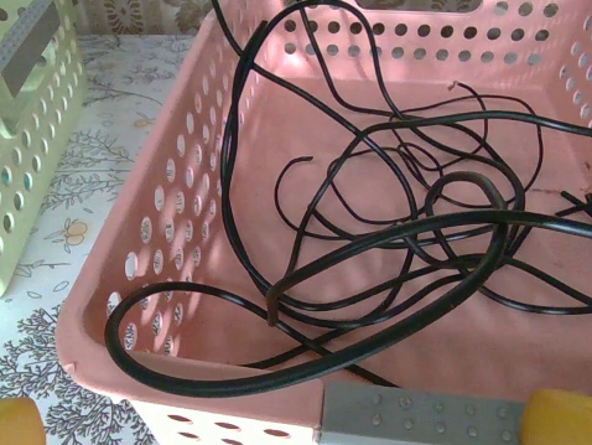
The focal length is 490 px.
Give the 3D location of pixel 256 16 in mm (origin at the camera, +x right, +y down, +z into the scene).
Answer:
(-23, -122, 288)

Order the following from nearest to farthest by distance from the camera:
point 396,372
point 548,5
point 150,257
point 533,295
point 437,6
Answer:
point 150,257
point 396,372
point 533,295
point 548,5
point 437,6

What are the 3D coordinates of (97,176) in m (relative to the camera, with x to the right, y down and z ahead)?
(-0.116, -0.027, 0.278)

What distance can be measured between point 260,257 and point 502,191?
0.138 m

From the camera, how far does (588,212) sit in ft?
0.822

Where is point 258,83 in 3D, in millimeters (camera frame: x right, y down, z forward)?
(-24, -88, 308)

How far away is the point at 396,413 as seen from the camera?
0.322 feet

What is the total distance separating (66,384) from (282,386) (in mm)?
132

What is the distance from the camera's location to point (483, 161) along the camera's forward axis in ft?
0.913

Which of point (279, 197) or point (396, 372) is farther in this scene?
point (279, 197)

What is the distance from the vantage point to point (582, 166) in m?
0.271

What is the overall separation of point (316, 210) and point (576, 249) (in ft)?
0.417

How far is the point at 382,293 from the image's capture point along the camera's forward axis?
218 mm

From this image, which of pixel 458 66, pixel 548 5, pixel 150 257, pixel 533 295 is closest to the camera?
pixel 150 257

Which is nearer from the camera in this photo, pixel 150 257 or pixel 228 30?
pixel 150 257

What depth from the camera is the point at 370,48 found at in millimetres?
313

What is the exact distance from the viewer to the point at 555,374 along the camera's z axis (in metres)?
0.192

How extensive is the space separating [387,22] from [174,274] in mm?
232

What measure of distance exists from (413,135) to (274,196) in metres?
0.099

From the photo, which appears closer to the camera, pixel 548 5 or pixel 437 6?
pixel 548 5

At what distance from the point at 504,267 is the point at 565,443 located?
15.6 centimetres

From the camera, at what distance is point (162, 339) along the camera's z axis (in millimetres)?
169

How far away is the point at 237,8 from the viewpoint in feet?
0.831
